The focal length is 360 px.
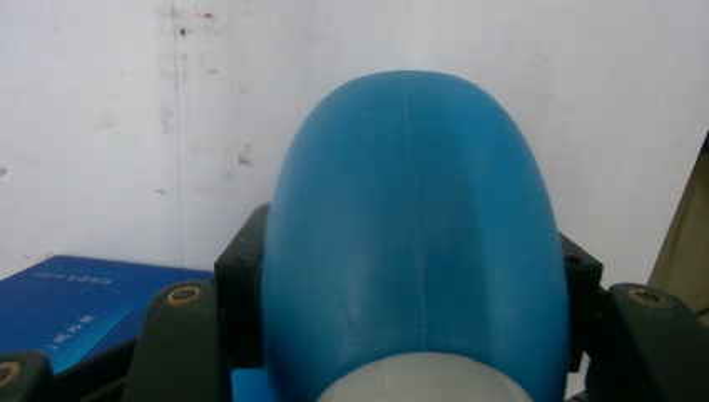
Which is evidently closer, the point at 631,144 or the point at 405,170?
the point at 405,170

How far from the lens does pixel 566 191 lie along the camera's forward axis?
0.21m

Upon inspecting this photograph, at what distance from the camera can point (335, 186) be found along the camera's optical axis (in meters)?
0.08

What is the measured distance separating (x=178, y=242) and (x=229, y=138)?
79 mm

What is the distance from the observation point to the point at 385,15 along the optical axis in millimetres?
193

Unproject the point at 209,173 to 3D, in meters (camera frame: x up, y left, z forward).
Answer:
(0.017, 0.089, 0.222)

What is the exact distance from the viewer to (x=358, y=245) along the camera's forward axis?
0.07 metres

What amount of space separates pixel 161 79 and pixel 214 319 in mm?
190

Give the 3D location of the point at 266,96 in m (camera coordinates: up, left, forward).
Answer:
(0.060, 0.050, 0.208)

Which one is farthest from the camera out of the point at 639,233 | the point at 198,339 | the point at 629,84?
the point at 639,233

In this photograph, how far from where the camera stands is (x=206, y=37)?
20.0cm

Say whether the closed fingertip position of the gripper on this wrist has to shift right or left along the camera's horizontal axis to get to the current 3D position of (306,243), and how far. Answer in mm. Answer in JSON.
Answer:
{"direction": "left", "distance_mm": 19}

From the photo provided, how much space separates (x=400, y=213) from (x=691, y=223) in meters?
0.37

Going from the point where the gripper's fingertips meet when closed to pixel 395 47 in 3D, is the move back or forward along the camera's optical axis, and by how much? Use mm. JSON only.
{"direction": "forward", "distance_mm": 84}

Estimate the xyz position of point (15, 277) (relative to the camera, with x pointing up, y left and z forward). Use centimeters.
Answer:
(-4.5, 20.3, 21.6)

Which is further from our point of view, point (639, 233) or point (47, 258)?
point (47, 258)

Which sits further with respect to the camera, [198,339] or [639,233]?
[639,233]

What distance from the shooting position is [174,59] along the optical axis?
20.4cm

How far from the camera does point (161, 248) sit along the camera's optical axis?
23.8 centimetres

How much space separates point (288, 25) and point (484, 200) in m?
0.17

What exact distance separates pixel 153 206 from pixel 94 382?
0.19 metres

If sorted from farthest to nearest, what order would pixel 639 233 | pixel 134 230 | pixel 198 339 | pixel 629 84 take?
pixel 134 230
pixel 639 233
pixel 629 84
pixel 198 339

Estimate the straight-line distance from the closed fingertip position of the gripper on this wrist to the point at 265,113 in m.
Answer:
0.13

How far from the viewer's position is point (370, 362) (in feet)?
0.21

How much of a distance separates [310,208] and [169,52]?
18.0 cm

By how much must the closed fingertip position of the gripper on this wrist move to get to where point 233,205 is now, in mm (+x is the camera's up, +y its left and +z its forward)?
(5, 85, 113)

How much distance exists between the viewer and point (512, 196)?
7.8 cm
